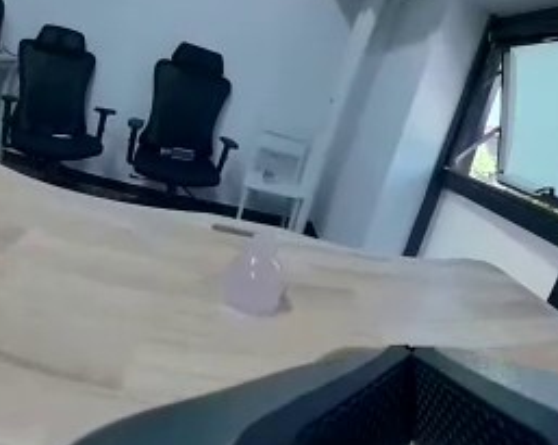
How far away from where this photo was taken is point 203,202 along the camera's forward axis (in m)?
2.540

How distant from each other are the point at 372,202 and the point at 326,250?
1.097m

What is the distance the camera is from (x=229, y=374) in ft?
1.083

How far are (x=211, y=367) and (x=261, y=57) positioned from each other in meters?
2.370

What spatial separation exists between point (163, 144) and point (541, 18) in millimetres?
2277

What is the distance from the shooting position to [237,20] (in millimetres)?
2196

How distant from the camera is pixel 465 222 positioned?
4.471 feet

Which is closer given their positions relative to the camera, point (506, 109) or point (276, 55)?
point (506, 109)

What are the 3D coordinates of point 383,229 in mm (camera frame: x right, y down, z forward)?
(535, 40, 1676)

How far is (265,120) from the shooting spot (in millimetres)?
2456

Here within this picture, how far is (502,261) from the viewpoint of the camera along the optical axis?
1.102m

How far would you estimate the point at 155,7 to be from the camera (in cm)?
210.6

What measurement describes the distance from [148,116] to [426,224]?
78.54 inches

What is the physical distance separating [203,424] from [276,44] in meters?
2.574

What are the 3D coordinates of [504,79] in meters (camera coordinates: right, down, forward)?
(1.101, -0.747, 1.294)

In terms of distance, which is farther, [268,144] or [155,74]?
[268,144]

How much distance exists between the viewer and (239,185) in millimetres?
2601

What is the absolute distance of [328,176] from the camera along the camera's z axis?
2.481m

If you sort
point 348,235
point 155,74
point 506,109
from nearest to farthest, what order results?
point 506,109 < point 348,235 < point 155,74

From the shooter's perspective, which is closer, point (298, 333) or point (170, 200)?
point (298, 333)

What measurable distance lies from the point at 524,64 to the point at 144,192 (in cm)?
251.3

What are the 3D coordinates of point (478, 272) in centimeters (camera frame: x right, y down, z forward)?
(49.4, 14.1, 72.8)

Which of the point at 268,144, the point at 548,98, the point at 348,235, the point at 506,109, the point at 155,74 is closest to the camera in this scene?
the point at 548,98
